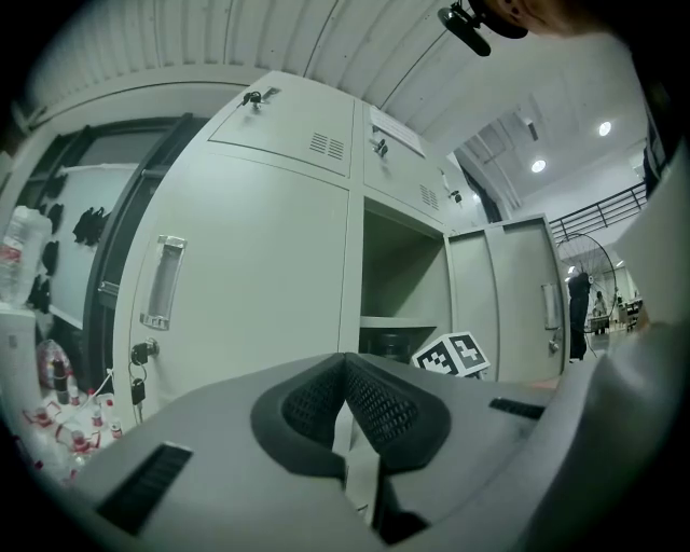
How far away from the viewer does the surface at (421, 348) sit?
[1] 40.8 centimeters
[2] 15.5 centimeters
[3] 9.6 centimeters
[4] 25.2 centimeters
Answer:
[1] 40.8 centimeters
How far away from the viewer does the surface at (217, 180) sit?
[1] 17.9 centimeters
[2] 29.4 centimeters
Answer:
[1] 17.9 centimeters
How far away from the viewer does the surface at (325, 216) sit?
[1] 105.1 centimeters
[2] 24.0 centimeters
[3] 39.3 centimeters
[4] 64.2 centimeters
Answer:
[2] 24.0 centimeters
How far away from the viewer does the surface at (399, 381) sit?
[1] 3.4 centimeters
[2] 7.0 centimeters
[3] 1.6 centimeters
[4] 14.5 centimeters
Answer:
[2] 7.0 centimeters
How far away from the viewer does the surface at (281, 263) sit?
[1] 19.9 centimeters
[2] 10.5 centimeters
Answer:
[1] 19.9 centimeters
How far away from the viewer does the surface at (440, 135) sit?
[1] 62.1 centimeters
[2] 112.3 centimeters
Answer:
[2] 112.3 centimeters
